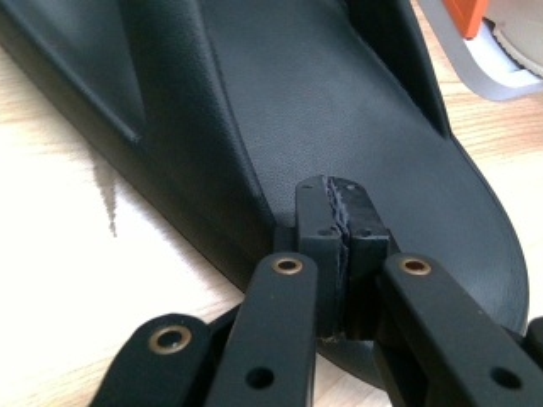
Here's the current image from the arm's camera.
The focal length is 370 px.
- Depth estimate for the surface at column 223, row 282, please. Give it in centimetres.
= 12.4
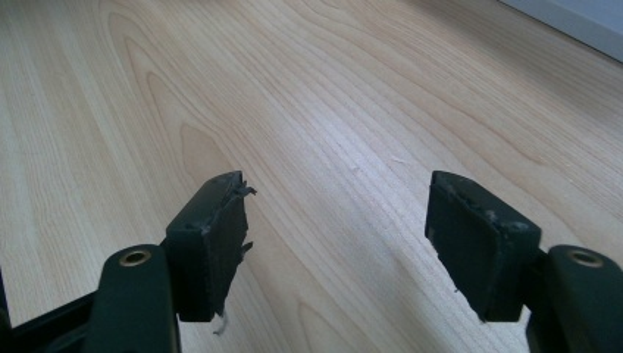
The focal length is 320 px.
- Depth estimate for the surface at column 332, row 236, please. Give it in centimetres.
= 15.2
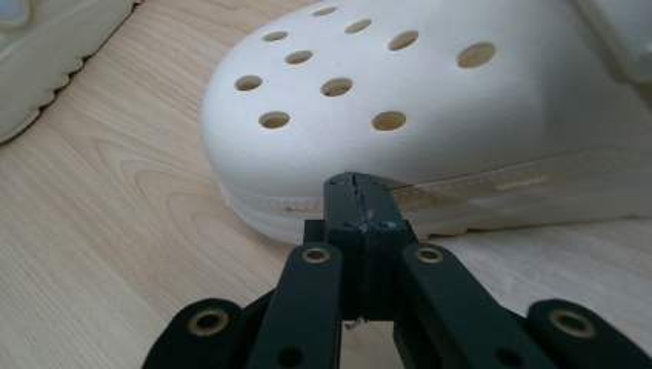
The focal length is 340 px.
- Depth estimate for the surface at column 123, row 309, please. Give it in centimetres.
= 16.3
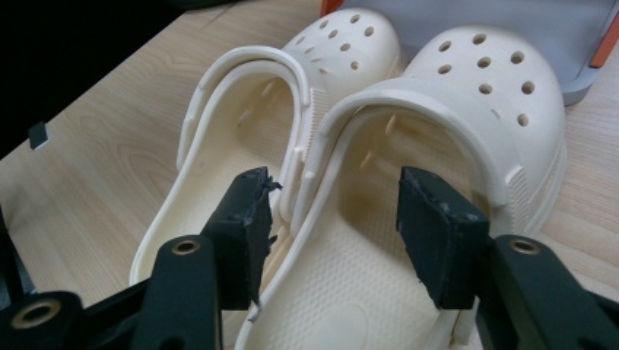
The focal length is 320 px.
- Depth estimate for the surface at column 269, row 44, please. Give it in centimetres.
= 36.0
